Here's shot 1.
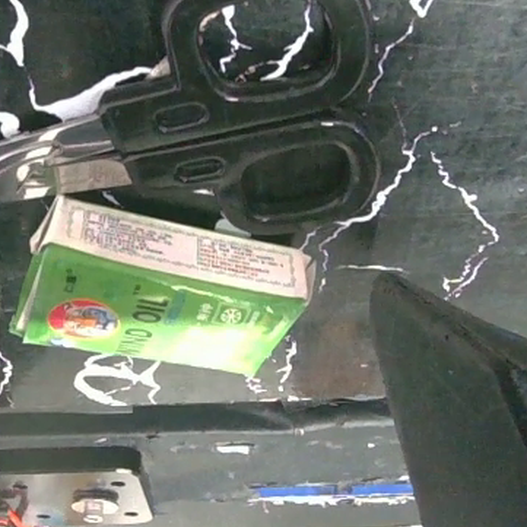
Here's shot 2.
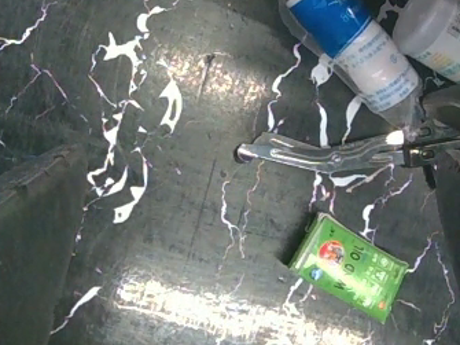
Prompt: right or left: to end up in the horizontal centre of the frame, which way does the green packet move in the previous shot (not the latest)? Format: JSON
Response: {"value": "right"}

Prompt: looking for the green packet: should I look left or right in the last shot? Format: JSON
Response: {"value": "right"}

